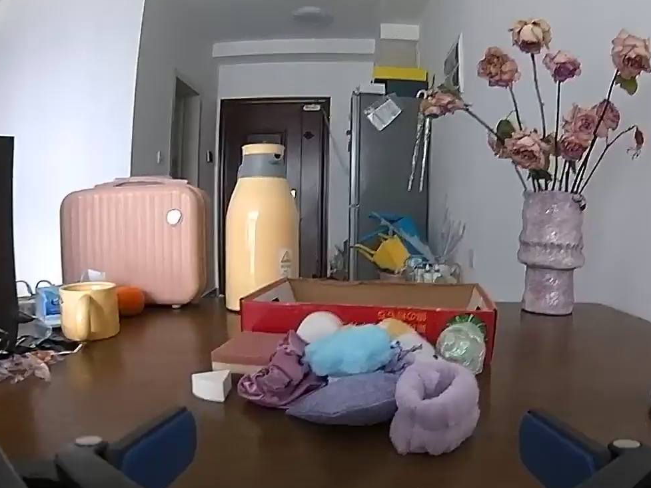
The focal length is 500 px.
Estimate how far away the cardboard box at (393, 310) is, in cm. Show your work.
Actual span ≈ 33.9 cm
Endpoints: (249, 294), (495, 322)
Span in the image = √((495 − 249)² + (322 − 294)²) = 248 px
Distance = focal length × actual span ÷ span in the image = 500 × 33.9 ÷ 248 = 68.3 cm
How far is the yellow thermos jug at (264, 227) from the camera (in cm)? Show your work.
Actual span ≈ 13.5 cm
Endpoints: (226, 227), (298, 227)
Span in the image = 298 − 226 = 72 px
Distance = focal length × actual span ÷ span in the image = 500 × 13.5 ÷ 72 = 93.8 cm
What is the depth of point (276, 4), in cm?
359.6
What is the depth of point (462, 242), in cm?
252.4
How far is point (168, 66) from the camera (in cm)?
334.7
